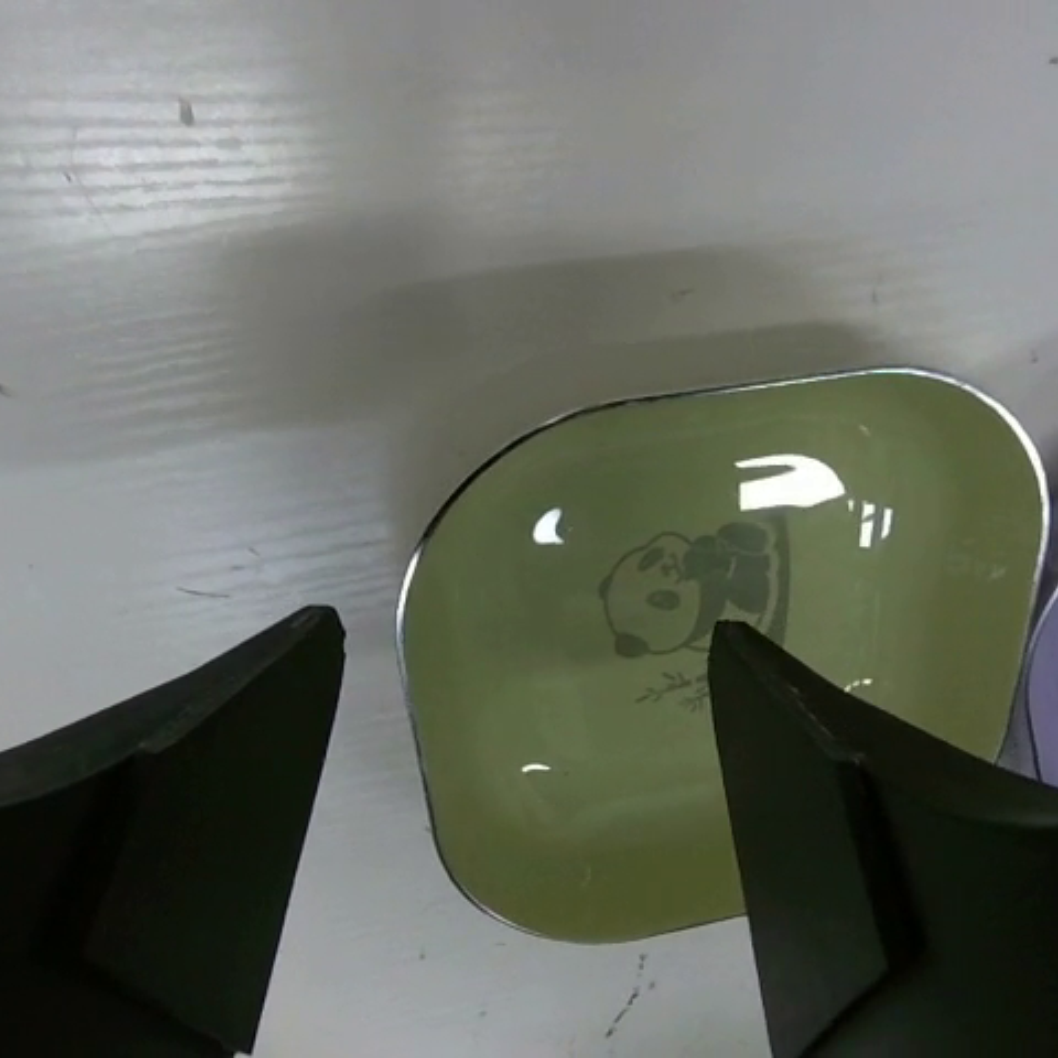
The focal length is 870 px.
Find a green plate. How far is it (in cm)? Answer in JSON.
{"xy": [856, 516], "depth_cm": 21.8}
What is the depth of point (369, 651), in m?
0.21
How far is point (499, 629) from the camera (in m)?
0.21
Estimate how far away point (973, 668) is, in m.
0.22
